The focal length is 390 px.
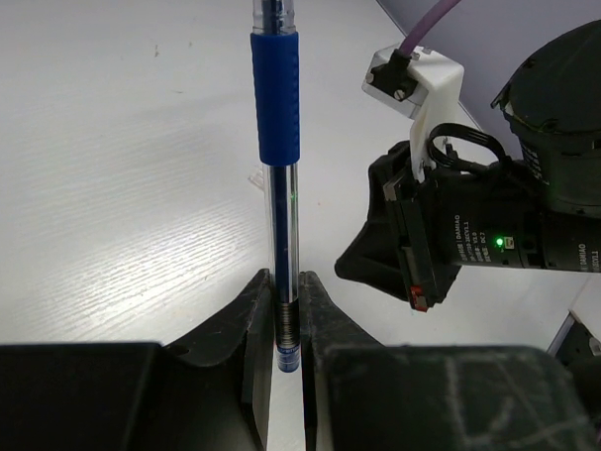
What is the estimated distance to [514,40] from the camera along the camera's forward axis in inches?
23.93

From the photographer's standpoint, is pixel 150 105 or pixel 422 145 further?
pixel 150 105

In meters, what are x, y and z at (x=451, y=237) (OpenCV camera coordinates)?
(0.088, 0.007, 0.223)

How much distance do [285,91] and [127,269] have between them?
0.245 metres

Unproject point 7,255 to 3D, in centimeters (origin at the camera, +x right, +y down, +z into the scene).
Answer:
(-19.7, 2.0, 25.8)

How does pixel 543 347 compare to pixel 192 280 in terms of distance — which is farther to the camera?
pixel 543 347

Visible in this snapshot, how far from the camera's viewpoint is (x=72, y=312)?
259 mm

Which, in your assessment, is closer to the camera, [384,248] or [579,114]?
[579,114]

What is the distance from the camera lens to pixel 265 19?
3.17 inches

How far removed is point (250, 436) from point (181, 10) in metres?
0.485

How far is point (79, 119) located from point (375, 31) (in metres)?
0.494

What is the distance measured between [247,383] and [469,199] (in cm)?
17.8

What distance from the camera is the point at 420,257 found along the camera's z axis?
0.231 m

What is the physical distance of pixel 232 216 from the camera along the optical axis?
351 mm

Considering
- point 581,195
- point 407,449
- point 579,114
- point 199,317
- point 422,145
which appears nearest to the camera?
point 407,449

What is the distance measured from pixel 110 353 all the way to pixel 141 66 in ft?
1.357

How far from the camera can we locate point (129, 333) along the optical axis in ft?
0.880

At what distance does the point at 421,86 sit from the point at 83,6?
363 mm

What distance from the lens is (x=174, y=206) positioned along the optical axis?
33.0 cm

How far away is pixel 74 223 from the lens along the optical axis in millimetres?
287

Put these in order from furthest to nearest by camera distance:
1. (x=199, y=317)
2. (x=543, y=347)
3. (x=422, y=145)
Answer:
(x=543, y=347)
(x=199, y=317)
(x=422, y=145)

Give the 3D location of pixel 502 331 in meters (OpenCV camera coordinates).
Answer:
(0.232, 0.122, 0.437)

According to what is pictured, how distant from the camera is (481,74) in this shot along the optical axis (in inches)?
25.89
